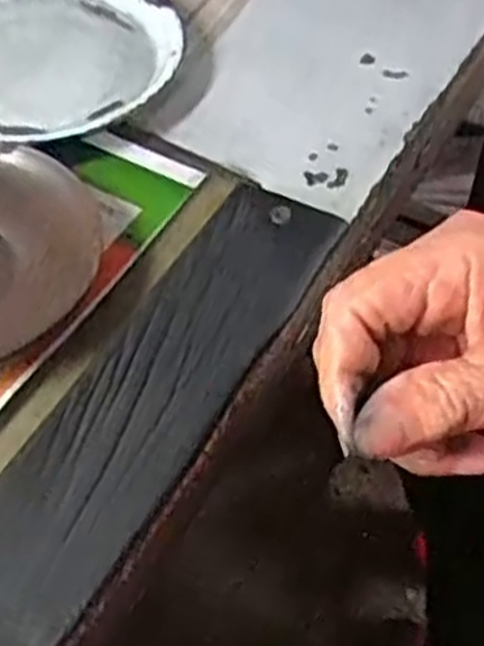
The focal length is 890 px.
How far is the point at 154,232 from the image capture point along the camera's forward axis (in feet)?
1.21

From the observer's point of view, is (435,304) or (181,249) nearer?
(435,304)

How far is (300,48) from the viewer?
1.483 ft

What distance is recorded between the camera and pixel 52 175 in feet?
1.20

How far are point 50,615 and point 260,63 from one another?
283mm

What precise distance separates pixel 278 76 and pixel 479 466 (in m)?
0.24

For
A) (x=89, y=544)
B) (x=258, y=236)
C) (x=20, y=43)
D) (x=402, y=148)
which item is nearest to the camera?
(x=89, y=544)

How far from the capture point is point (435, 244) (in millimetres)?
259

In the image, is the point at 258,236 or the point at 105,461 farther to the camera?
the point at 258,236

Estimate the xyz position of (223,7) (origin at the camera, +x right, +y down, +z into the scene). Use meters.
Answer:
(-0.009, -0.156, 0.470)

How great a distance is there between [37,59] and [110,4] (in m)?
0.05

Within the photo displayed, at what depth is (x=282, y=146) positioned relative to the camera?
404mm

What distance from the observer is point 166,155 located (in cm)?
39.1

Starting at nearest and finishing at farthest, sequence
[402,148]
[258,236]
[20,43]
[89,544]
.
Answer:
[89,544]
[258,236]
[402,148]
[20,43]

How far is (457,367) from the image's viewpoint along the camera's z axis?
0.25 metres

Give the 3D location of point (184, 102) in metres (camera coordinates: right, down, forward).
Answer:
(-0.026, -0.098, 0.419)

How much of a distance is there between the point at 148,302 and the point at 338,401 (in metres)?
0.11

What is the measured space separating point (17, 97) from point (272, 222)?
0.472ft

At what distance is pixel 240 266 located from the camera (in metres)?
0.34

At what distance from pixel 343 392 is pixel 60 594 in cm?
10.6

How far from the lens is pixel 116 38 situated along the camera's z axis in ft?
1.49

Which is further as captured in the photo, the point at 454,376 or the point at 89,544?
the point at 89,544

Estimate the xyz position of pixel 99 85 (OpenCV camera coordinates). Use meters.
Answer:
(-0.065, -0.107, 0.428)
